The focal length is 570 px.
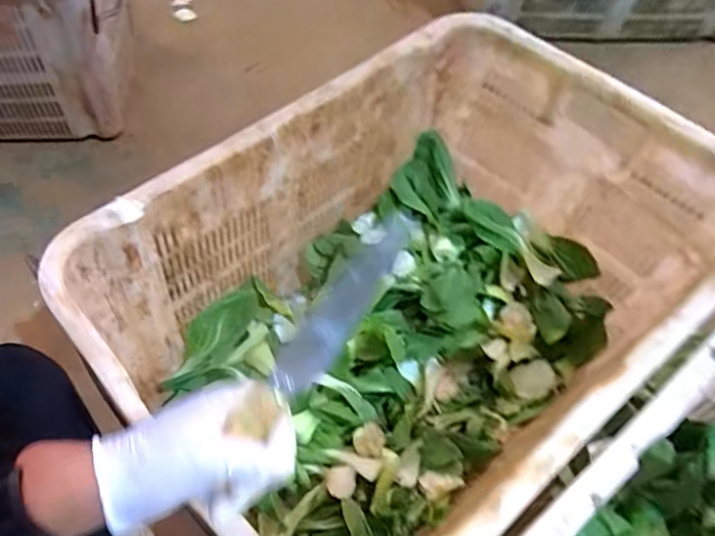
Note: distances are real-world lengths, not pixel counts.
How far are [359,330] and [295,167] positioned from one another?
0.793 feet

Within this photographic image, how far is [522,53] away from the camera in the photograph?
0.823 meters

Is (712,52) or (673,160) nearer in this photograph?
(673,160)

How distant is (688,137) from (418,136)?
1.112 ft

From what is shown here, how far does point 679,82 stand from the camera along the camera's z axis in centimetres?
146.4

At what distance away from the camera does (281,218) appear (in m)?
0.799

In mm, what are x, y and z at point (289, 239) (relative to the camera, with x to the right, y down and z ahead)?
(-106, -40, 854)

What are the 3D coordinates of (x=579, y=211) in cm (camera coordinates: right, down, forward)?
(29.4, -7.0, 86.8)

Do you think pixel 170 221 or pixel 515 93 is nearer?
pixel 170 221

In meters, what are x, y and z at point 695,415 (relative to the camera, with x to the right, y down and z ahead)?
(0.438, 0.201, 0.829)

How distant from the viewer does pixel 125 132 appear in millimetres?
1118

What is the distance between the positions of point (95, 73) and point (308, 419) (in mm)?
705

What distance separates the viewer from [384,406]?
2.715 ft

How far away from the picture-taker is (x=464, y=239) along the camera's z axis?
88.8 centimetres

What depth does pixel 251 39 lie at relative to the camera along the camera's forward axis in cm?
136.0

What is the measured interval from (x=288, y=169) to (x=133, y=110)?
0.543 meters

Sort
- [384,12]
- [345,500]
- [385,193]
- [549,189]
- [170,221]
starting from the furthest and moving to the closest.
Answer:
[384,12] > [385,193] > [549,189] > [345,500] > [170,221]

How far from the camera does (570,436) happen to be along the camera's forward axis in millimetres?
483

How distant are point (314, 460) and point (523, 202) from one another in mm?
494

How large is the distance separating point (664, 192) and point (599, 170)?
7.9 cm

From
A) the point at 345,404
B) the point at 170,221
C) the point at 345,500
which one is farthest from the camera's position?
the point at 345,404

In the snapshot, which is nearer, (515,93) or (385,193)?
(515,93)

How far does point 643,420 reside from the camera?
0.501 metres
